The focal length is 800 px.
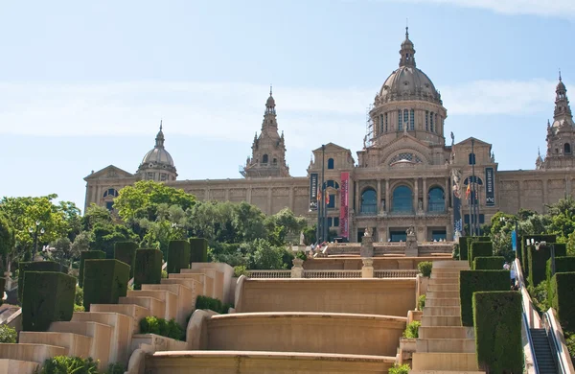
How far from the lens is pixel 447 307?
96.0 ft

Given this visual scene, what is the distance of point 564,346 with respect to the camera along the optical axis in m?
23.5

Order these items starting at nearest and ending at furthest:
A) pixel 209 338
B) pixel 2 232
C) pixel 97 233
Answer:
pixel 209 338 → pixel 2 232 → pixel 97 233

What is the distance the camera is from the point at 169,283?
35562 millimetres

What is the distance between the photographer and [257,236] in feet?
206

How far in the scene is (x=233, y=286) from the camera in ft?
126

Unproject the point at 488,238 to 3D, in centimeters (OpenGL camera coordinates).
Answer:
(1005, -257, -3997)

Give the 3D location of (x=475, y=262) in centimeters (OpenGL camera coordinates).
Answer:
(749, -299, -3173)

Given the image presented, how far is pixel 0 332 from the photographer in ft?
93.0

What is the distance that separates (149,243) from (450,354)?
33.4m

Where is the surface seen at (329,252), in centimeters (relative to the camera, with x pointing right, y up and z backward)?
(328, -516, -6272)

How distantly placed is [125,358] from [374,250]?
3308 centimetres

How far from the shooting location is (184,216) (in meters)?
68.8

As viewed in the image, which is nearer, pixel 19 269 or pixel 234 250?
pixel 19 269

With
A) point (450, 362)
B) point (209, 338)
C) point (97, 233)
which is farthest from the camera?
point (97, 233)

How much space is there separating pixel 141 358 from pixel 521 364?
527 inches

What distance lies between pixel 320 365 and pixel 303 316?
4717 mm

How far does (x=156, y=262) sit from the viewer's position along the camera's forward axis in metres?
35.0

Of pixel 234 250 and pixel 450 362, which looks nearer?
pixel 450 362

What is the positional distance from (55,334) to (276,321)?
8.81 metres

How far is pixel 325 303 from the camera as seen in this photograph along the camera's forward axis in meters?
36.0

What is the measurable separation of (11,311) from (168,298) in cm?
665

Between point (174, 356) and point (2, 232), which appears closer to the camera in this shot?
point (174, 356)
